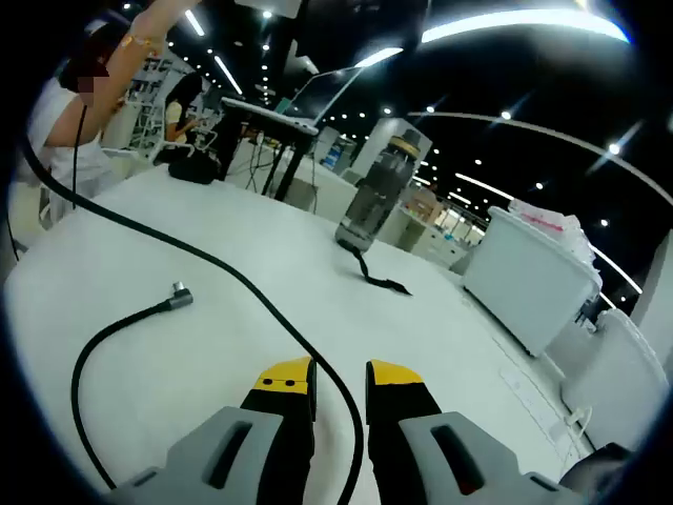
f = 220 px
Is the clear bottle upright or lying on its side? The clear bottle is standing upright.
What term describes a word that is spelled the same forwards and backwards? A palindrome.
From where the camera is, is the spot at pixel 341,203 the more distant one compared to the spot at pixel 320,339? Yes.
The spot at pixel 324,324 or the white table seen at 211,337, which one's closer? The white table seen at 211,337.
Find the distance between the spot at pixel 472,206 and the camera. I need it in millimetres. 5185 millimetres.
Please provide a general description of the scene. The view shows a white tabletop in a large indoor workspace, with black cables and a clear bottle on it and gripper jaws with yellow tips in the foreground. White containers are visible on the right, and people are present on the left. The dark ceiling is fitted with many bright lights.
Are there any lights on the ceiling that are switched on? Yes, there are.
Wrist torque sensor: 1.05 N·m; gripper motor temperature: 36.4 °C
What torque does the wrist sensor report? 1.05 N·m
